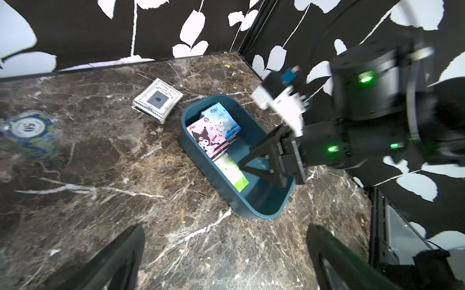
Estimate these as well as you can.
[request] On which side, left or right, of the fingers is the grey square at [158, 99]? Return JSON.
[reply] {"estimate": "left"}
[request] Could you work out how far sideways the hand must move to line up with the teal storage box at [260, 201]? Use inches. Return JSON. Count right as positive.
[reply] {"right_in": 2.7}
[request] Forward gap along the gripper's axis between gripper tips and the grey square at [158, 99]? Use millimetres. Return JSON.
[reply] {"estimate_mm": 280}
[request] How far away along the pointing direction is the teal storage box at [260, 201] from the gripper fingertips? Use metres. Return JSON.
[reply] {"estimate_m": 0.193}
